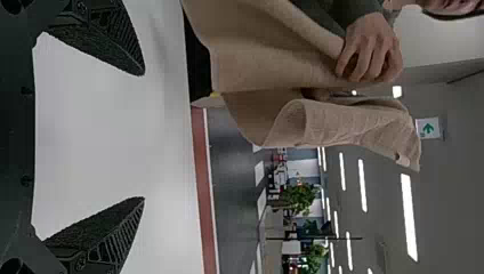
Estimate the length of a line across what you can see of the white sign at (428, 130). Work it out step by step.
Real size ~ 21.4 cm
Endpoints: (427, 119), (429, 138)
Size in pixels = sqrt((429 - 427)**2 + (138 - 119)**2) = 19 px
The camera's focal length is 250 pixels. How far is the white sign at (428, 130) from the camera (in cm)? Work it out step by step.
Distance from the camera = focal length * real size / size in pixels = 250 * 21.4 / 19 = 281.6 cm
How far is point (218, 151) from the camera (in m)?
3.620
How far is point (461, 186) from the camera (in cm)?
252.3
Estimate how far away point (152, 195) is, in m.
0.427
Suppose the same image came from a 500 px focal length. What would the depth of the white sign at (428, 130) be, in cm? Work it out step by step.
Distance from the camera = focal length * real size / size in pixels = 500 * 21.4 / 19 = 563.2 cm
